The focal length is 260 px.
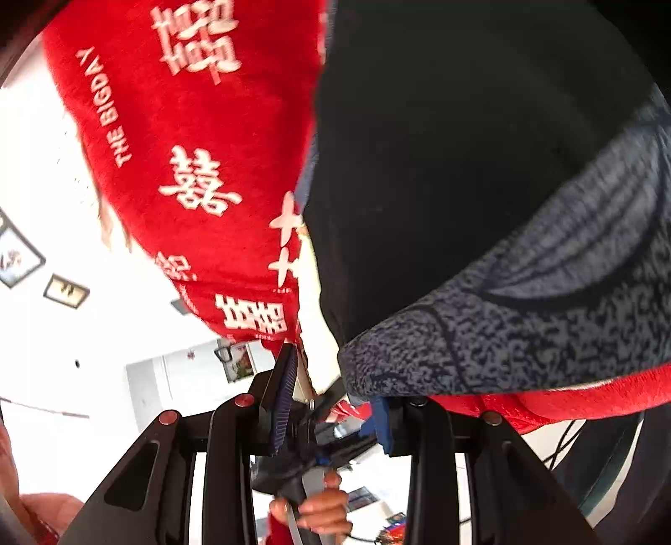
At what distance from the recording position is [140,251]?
671 millimetres

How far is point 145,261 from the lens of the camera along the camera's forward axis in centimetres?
71.6

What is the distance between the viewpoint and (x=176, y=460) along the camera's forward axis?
0.05m

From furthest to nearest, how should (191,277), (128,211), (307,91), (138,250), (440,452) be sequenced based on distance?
(191,277)
(138,250)
(128,211)
(307,91)
(440,452)

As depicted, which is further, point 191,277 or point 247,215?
point 191,277

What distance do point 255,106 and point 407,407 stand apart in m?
0.45

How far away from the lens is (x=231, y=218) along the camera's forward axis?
59.3 centimetres

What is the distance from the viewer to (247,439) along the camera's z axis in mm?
70

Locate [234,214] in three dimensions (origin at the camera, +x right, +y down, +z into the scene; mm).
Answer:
(-232, -171, 580)

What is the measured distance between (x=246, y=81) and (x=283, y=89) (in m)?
0.06

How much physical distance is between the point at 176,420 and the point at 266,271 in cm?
78.2

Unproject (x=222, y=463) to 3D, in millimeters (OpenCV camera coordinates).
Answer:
(-29, 48, 54)

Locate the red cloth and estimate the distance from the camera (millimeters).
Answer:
[201,147], 406 millimeters

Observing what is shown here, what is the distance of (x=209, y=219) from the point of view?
594 mm

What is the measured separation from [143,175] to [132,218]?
0.546 ft

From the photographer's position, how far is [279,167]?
1.554ft

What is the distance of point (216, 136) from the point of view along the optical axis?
386 millimetres

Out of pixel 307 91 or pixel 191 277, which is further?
pixel 191 277

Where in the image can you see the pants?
(461, 147)
